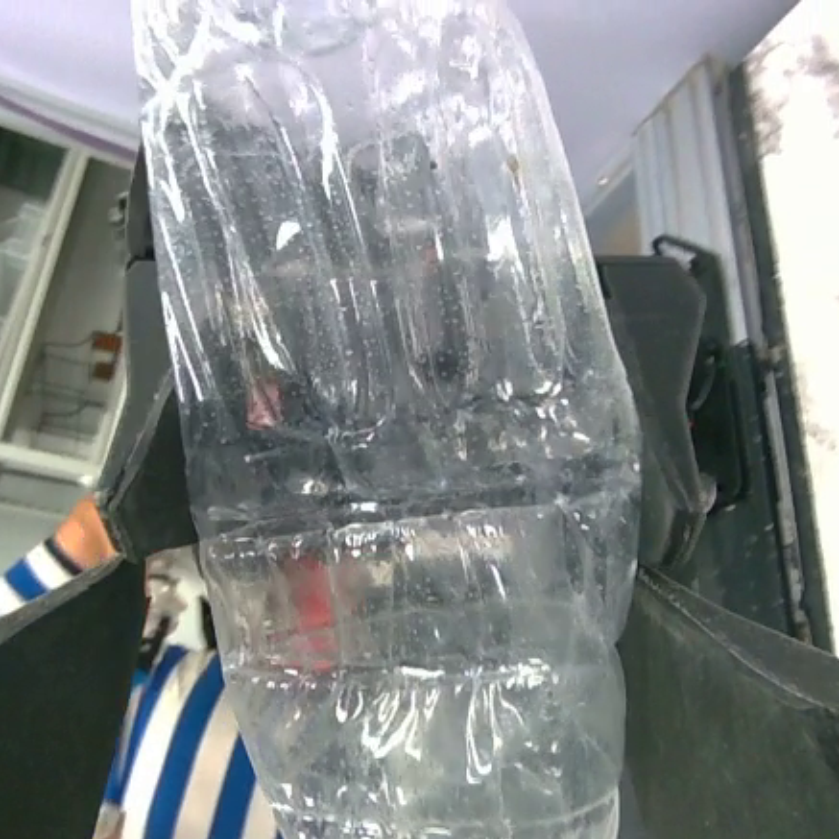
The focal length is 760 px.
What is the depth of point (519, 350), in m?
0.114
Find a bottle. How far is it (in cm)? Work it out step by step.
Pixel: (411, 431)
Opposite edges: (188, 483), (637, 421)
Size in the image = sqrt((637 - 188)^2 + (483 - 421)^2) = 453 px
Actual size ≈ 7.2 cm
Distance from the camera = focal length * actual size / size in the image = 760 * 7.2 / 453 = 12.1 cm
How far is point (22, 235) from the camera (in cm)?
236.3
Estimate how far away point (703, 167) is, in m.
0.588
